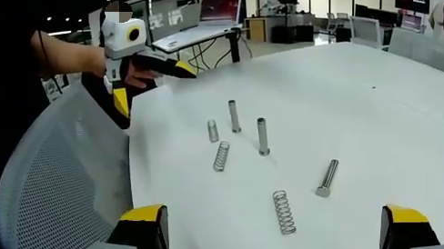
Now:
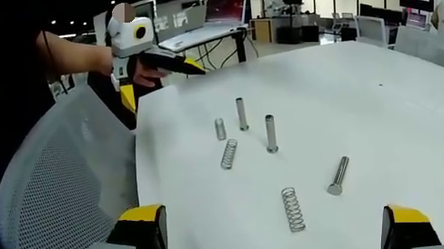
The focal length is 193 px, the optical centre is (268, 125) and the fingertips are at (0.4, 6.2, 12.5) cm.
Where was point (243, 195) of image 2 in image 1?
[235, 198]
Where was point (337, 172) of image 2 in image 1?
[325, 174]
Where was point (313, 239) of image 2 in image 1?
[305, 241]
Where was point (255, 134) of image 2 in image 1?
[247, 137]
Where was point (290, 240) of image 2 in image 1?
[283, 242]
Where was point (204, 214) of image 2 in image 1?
[196, 216]
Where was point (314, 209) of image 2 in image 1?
[304, 211]
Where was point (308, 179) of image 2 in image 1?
[298, 182]
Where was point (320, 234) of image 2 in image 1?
[311, 237]
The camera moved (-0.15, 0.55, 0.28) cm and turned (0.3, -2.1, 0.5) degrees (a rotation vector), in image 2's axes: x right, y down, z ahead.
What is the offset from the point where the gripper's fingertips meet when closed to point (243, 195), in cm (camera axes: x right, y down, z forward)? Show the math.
Same point in image 1: (235, 198)
Lens distortion: small
Without the rotation = (235, 198) rotated by (-0.3, 2.1, -0.5) degrees = (243, 199)
Shift in y = 199 - 195 = 4 px, too small to triangulate
Depth by eye ≈ 21.8 cm
Right of the camera ≈ -3.0 cm
Down from the camera ≈ 8.4 cm
From the fingertips = (right, down, depth) - fingertips = (-3.0, 8.4, 21.8) - (0.4, 6.2, 12.5) = (-3.4, 2.2, 9.3) cm
Between the fingers? no
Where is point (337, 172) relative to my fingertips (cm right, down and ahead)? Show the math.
Same point in image 1: (325, 174)
Lens distortion: small
Without the rotation = (325, 174) rotated by (-0.3, 2.1, -0.5) degrees = (333, 175)
Shift in x = 333 - 337 = -4 px, too small to triangulate
Depth by eye ≈ 23.0 cm
Right of the camera ≈ 8.7 cm
Down from the camera ≈ 5.9 cm
From the fingertips = (right, down, depth) - fingertips = (8.7, 5.9, 23.0) - (0.4, 6.2, 12.5) = (8.3, -0.3, 10.5) cm
Between the fingers? no
